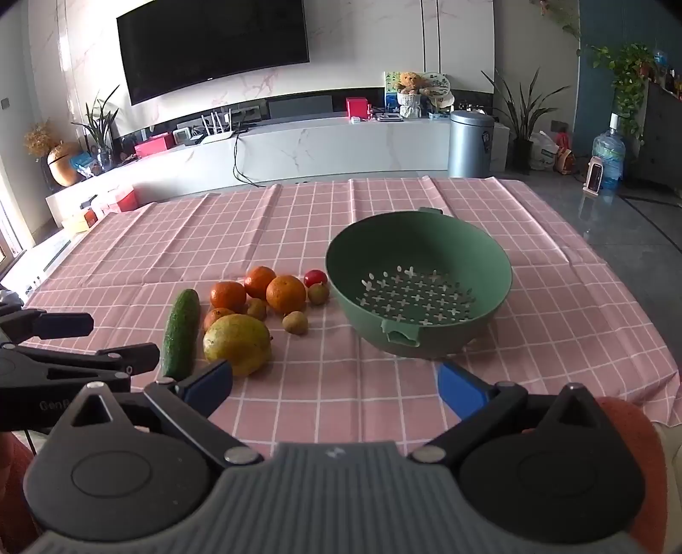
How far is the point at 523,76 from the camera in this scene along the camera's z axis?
5.006 ft

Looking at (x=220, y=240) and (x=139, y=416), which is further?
(x=220, y=240)

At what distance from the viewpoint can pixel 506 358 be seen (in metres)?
0.305

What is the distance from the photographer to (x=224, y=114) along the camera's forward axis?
5.649 ft

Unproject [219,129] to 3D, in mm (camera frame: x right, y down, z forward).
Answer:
(-744, -1010, 1758)

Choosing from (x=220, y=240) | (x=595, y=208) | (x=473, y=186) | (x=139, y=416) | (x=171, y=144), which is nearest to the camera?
(x=139, y=416)

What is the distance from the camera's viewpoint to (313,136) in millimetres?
1652

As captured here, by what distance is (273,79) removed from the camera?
5.338 feet

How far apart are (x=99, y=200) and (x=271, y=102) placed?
50.88 inches

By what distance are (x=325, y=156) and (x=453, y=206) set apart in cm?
134.2

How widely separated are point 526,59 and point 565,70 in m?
0.369

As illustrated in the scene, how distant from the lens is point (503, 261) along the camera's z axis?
0.305m

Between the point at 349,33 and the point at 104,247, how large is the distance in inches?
69.12

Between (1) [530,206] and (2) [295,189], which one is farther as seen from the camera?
(2) [295,189]

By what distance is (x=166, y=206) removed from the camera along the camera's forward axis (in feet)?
2.279

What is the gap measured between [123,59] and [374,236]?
219.1cm

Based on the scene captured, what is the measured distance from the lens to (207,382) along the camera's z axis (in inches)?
4.04

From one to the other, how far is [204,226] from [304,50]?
1490 mm

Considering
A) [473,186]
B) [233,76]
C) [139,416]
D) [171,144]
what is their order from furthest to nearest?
1. [171,144]
2. [233,76]
3. [473,186]
4. [139,416]

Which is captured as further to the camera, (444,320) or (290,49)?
(290,49)

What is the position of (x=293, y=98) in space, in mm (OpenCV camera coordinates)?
(-270, -1198, 1750)

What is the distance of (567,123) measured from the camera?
1707 mm

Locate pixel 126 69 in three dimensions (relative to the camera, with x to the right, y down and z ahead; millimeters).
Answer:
(-1353, -1414, 1347)
